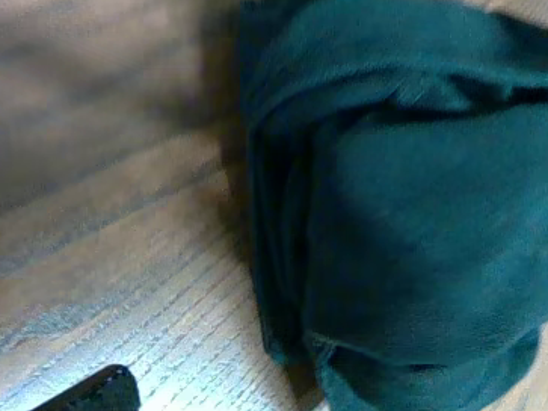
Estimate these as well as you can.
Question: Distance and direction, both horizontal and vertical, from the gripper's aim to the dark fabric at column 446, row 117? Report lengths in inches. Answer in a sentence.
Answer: You point straight at the dark fabric at column 446, row 117 after moving 1.2 inches to the right and 1.5 inches up.

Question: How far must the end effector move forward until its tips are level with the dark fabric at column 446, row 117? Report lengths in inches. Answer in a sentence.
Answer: The gripper's remaining advance to be level with the dark fabric at column 446, row 117 is 2.4 inches.

